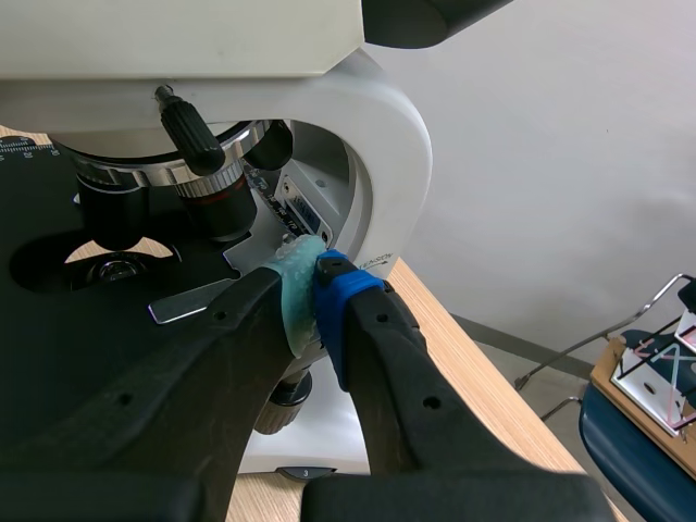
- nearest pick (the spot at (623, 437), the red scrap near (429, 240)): no red scrap visible
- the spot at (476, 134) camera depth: 95 cm
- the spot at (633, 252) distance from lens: 120 cm
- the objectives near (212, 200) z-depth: 17 cm
